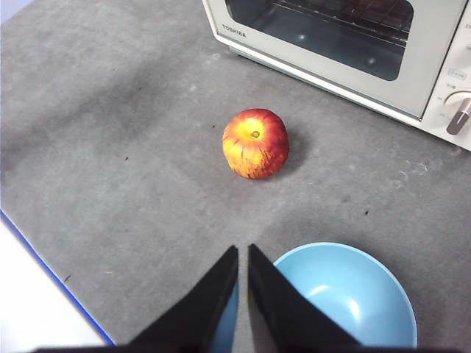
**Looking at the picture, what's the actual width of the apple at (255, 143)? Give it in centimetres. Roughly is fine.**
7

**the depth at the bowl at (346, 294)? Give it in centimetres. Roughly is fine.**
30

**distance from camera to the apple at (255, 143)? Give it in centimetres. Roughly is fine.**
34

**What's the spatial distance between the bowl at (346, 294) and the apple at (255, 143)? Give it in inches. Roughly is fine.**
7

